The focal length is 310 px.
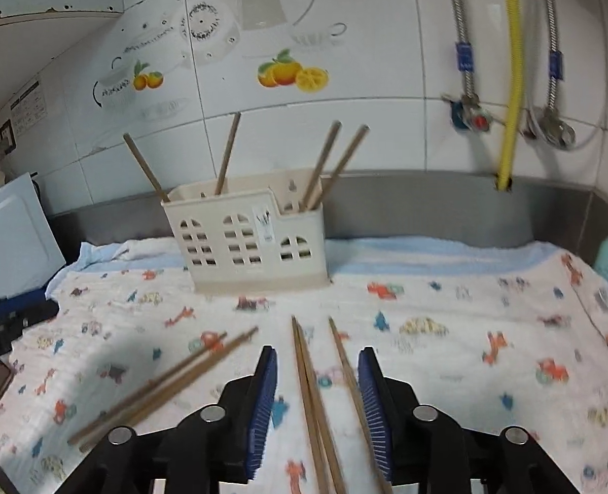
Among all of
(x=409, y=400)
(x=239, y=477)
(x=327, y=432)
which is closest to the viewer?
(x=239, y=477)

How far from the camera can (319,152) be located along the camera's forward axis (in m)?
0.451

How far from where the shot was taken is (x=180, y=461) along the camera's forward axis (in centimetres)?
5.5

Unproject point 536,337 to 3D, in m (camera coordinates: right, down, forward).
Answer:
(0.258, 0.094, 0.265)

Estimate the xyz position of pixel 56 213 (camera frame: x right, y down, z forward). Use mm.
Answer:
(-638, -104, 615)

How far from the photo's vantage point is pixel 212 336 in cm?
34.8

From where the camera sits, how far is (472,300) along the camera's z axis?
1.104ft

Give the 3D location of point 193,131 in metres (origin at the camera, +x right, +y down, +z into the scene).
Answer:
(-0.180, -0.191, 0.464)

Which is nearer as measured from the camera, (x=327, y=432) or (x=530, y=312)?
(x=327, y=432)

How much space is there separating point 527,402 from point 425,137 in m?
0.362

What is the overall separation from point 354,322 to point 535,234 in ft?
1.134

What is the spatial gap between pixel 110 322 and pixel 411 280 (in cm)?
43.5

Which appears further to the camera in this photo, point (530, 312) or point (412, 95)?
point (412, 95)

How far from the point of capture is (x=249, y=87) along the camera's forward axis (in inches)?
16.36

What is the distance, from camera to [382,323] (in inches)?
13.01

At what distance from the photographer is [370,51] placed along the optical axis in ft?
1.178

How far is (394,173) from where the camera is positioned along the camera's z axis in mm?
426

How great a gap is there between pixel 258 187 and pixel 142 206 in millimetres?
275

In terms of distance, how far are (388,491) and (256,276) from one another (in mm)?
292

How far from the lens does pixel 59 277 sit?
53.3 cm

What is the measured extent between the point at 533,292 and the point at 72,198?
0.902 m

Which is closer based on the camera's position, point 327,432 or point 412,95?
point 327,432

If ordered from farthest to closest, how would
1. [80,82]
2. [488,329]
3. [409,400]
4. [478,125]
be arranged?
1. [80,82]
2. [478,125]
3. [488,329]
4. [409,400]
